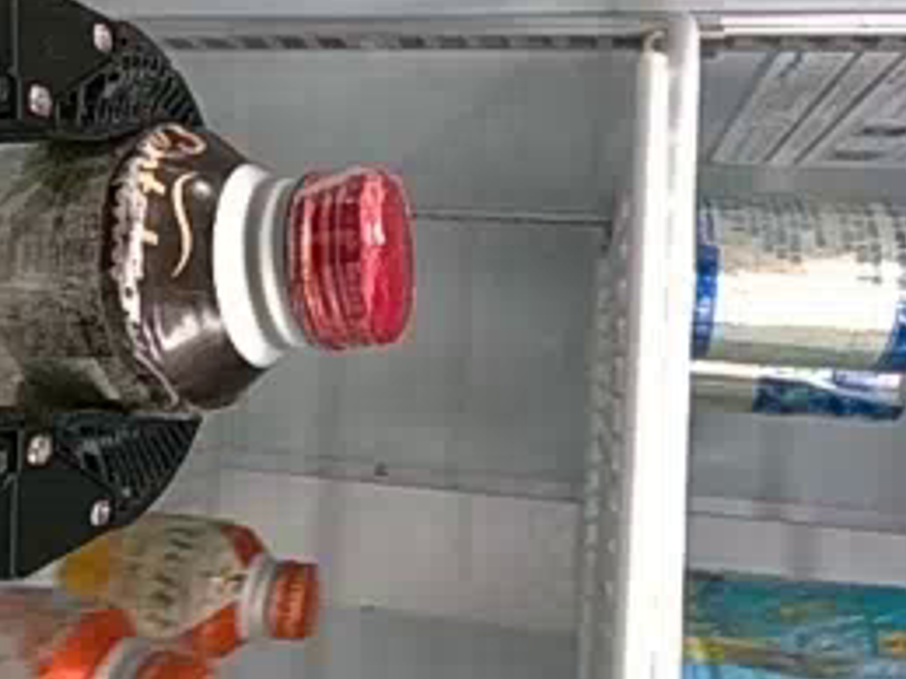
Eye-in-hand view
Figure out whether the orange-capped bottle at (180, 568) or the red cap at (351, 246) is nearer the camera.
The red cap.
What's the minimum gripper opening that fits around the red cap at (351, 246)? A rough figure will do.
2 centimeters.
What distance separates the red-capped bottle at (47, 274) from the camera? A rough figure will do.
13 centimeters.
